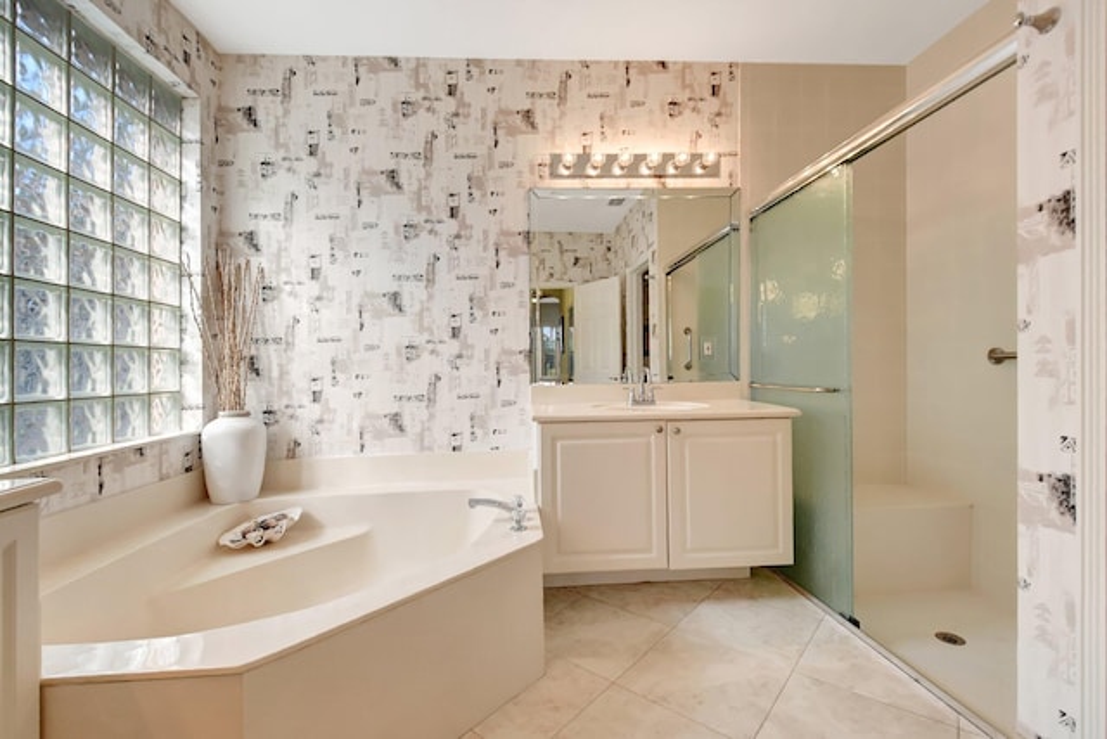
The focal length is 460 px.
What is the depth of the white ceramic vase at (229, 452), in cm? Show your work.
Edge pixels: (233, 411), (233, 503)
Real size ≈ 37.5 cm
Apparent size = 503 − 411 = 92 px
Distance = focal length × real size ÷ apparent size = 460 × 37.5 ÷ 92 = 187.5 cm
